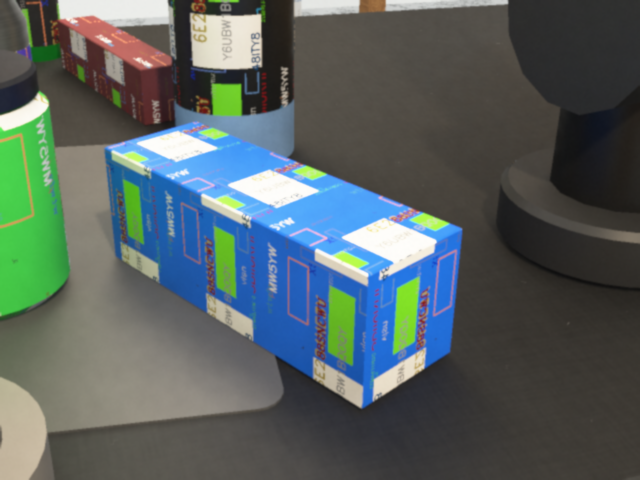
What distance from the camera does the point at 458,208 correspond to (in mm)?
565

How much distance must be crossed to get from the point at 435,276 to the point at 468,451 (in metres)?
0.076

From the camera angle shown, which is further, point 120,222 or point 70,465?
point 120,222

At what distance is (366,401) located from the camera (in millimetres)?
376

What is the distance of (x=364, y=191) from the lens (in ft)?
1.371

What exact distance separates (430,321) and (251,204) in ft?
0.324

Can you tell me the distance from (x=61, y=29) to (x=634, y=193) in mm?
564

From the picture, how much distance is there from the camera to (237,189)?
41.8cm

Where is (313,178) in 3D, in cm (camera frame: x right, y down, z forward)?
(-0.3, -3.1, 43.1)

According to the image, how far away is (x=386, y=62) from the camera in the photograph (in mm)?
874

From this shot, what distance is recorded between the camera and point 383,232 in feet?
1.243

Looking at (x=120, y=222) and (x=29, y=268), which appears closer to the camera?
(x=29, y=268)

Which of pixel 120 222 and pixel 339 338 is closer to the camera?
pixel 339 338

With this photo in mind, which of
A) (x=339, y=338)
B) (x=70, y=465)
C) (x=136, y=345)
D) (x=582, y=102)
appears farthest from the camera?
(x=582, y=102)

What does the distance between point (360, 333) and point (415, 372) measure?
5.2cm

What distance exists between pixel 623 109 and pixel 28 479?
0.342m

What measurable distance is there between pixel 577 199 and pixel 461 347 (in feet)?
0.427

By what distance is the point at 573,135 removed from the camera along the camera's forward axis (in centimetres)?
48.5

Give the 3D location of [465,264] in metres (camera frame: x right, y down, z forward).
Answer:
(0.084, 0.014, 0.498)

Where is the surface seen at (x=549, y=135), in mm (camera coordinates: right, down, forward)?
(184, -84, 691)

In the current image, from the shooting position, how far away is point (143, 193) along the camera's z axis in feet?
1.478

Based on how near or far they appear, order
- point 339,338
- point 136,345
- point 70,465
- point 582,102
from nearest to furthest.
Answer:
1. point 70,465
2. point 339,338
3. point 136,345
4. point 582,102

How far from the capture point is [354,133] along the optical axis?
688mm
